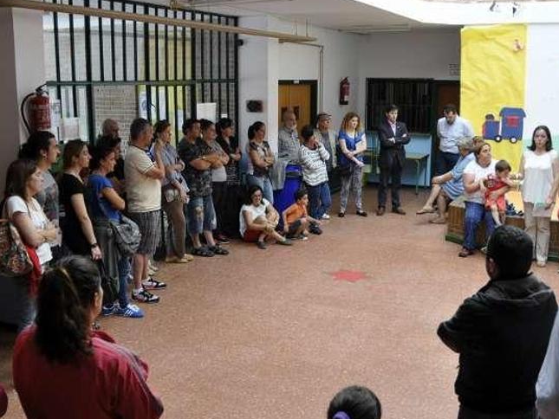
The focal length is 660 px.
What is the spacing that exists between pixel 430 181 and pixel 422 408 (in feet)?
25.7

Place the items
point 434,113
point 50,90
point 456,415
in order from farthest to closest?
point 434,113
point 50,90
point 456,415

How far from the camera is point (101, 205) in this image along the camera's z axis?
193 inches

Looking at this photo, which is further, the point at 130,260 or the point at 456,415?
the point at 130,260

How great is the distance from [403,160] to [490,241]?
6.99 meters

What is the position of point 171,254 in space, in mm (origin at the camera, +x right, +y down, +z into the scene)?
(-1102, 454, 6709)

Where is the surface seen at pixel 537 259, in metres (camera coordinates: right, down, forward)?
(2.60, 0.50, 6.70)

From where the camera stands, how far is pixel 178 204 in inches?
251

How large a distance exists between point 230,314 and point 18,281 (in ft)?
5.66

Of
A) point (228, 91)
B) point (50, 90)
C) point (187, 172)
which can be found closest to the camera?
point (50, 90)

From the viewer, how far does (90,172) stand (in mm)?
5019

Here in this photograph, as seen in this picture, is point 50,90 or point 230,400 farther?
point 50,90

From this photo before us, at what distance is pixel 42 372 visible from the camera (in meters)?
1.93

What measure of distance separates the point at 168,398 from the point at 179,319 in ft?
4.30

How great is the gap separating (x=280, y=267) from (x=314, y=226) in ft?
5.23

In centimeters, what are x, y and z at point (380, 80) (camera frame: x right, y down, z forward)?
(175, -224, 1154)

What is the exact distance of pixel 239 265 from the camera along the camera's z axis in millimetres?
6574

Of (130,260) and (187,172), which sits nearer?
(130,260)

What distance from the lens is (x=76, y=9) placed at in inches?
184

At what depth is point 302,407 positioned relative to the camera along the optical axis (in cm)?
372

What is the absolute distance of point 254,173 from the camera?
7.53m

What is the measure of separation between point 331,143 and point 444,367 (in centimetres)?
577

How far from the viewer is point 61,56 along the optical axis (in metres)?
5.57
